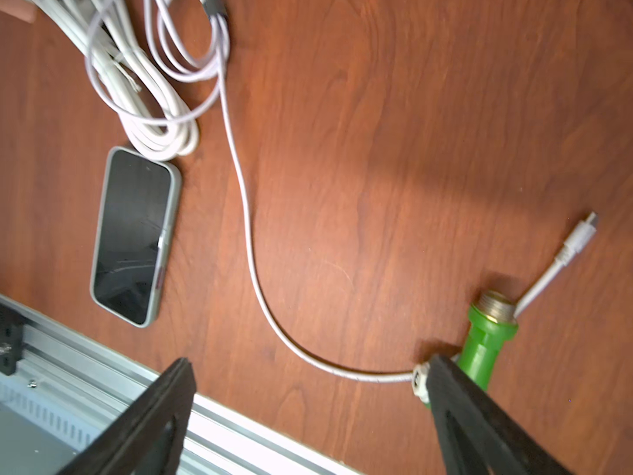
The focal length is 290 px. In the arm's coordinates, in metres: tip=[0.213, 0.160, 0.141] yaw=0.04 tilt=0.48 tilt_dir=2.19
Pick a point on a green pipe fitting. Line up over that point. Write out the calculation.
Green pipe fitting: pixel (494, 326)
Where the gripper would land: (366, 268)
Gap right in the picture ≈ 0.083 m
Gap up in the picture ≈ -0.023 m
Picture right, in the arm's axes = (cos(yaw), sin(yaw)) = (cos(0.04), sin(0.04)) = (0.999, 0.040)
Picture up, in the arm's axes = (-sin(yaw), cos(yaw)) = (-0.040, 0.999)
Move = gap right × picture right + gap up × picture up = 0.083 × (0.999, 0.040) + (-0.023) × (-0.040, 0.999) = (0.084, -0.020) m
Goal = tip + move = (0.213, 0.160) + (0.084, -0.020) = (0.297, 0.140) m
Distance to move = √(0.084² + (-0.020)²) = 0.086 m
Lined up before moving (within 0.02 m)? 0.086 ≥ 0.02, so no
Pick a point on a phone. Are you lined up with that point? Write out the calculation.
Phone: pixel (142, 185)
Where the gripper would land: (366, 268)
Gap right in the picture ≈ -0.203 m
Gap up in the picture ≈ 0.059 m
Picture right, in the arm's axes = (cos(yaw), sin(yaw)) = (cos(0.04), sin(0.04)) = (0.999, 0.040)
Picture up, in the arm's axes = (-sin(yaw), cos(yaw)) = (-0.040, 0.999)
Move = gap right × picture right + gap up × picture up = -0.203 × (0.999, 0.040) + 0.059 × (-0.040, 0.999) = (-0.205, 0.051) m
Goal = tip + move = (0.213, 0.160) + (-0.205, 0.051) = (0.008, 0.211) m
Distance to move = √((-0.205)² + 0.051²) = 0.211 m
Lined up (within 0.02 m)? 0.211 ≥ 0.02, so no
